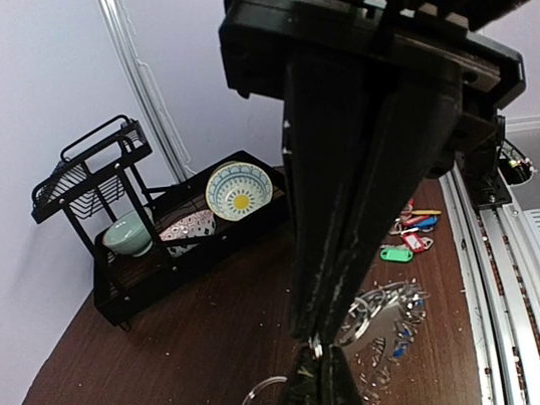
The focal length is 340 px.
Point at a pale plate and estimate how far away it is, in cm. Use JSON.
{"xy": [240, 187], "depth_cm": 64.2}
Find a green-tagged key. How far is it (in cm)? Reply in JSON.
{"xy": [389, 254], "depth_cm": 47.9}
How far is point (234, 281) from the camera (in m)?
0.515
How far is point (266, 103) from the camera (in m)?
0.800
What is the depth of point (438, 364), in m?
0.321
